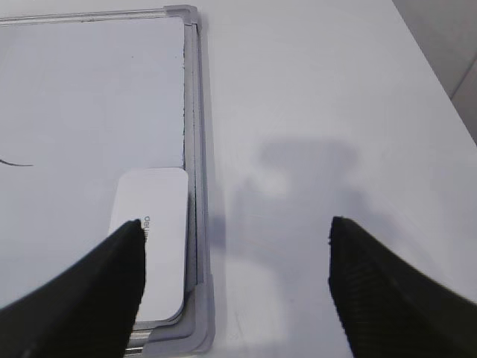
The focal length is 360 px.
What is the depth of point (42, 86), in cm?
44.6
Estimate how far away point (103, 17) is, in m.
0.54
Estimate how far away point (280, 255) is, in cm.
32.9
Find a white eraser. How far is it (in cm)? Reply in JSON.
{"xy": [151, 195], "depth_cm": 31.9}
